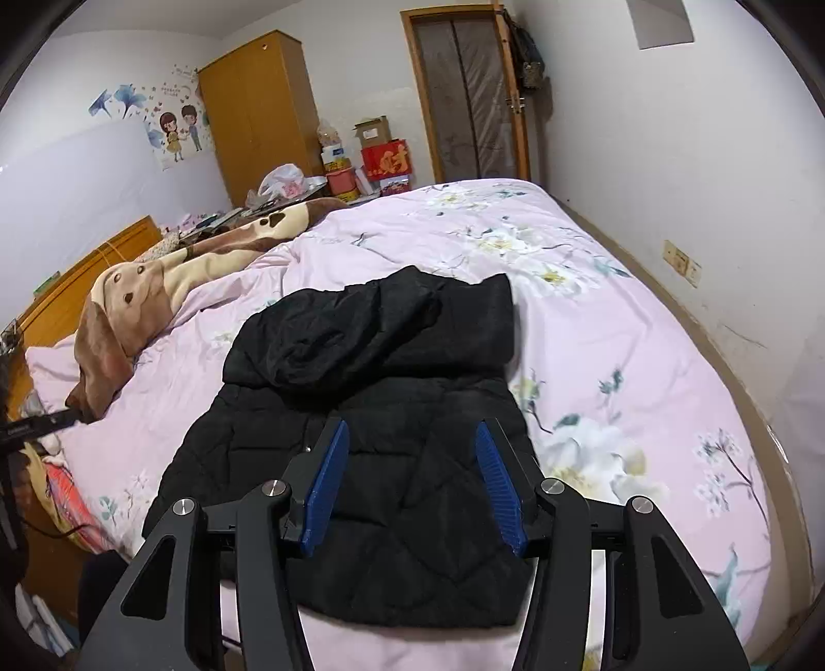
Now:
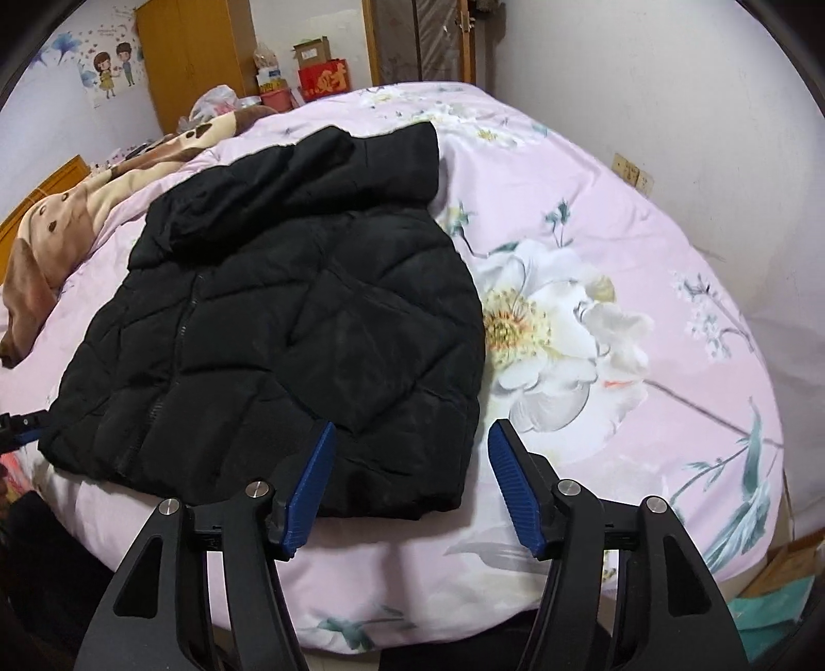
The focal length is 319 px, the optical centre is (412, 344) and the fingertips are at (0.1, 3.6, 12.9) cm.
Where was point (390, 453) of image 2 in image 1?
[477, 596]
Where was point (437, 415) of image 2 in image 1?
[509, 577]
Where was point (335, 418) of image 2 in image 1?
[442, 570]
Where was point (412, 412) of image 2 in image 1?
[493, 572]
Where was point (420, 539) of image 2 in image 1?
[488, 640]
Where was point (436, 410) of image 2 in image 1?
[509, 573]
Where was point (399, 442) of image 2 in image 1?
[483, 590]
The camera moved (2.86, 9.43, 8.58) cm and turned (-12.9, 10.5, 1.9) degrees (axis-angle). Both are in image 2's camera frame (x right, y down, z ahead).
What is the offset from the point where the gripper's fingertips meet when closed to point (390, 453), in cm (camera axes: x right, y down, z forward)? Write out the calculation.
Match in image 1: (477, 596)
Lens distortion: too large to triangulate
Depth ≈ 14.3 cm
Right of the camera ≈ -1.0 cm
Down from the camera ≈ 5.1 cm
Offset = (right, down, depth) - fingertips = (-1.0, 5.1, 14.3) - (0.1, 3.6, 12.9) = (-1.1, 1.5, 1.4) cm
Between the fingers? maybe
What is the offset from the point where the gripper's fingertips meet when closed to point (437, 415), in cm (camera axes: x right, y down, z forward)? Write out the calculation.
Match in image 1: (509, 577)
Lens distortion: too large to triangulate
Depth ≈ 15.2 cm
Right of the camera = (x - centre x) × depth / focal length = (437 - 412) × 15.2 / 319 = 1.2 cm
Down from the camera = (y - centre y) × depth / focal length = (415 - 344) × 15.2 / 319 = 3.4 cm
Offset = (right, down, depth) - fingertips = (1.2, 3.4, 15.2) - (0.1, 3.6, 12.9) = (1.1, -0.2, 2.3) cm
Between the fingers? no
